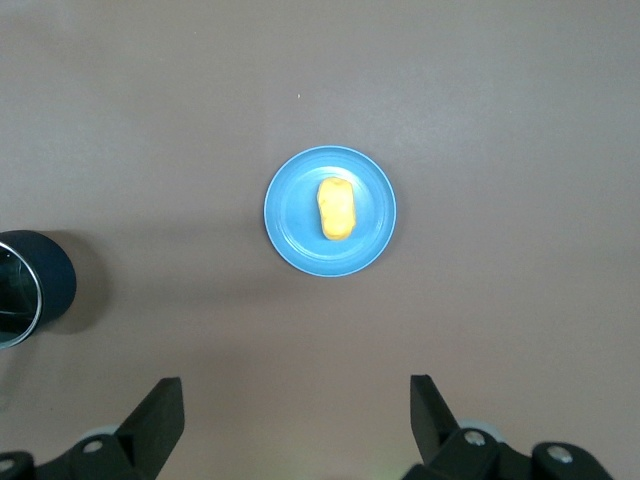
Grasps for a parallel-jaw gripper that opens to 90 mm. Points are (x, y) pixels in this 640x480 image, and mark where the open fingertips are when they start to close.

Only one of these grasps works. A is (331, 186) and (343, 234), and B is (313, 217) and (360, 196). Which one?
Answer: B

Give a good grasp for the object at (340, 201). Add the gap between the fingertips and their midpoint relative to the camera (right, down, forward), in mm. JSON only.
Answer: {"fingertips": [[311, 208], [360, 208]], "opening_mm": 71, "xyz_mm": [20, -48, 567]}

